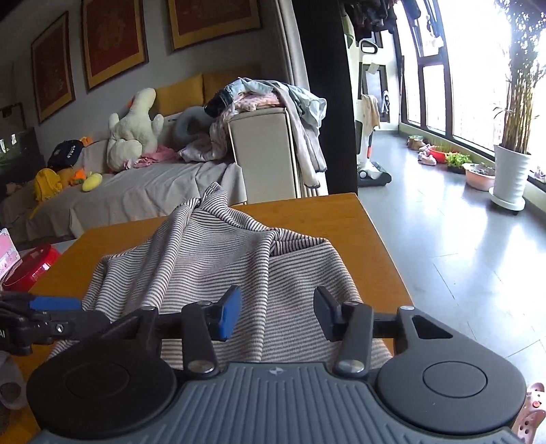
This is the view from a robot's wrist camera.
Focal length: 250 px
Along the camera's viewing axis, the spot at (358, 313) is 0.09 meters out.
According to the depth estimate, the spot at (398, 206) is 1.48 meters from the camera.
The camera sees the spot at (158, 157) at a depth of 1.39 meters.
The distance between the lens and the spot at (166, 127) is 1.44 meters.
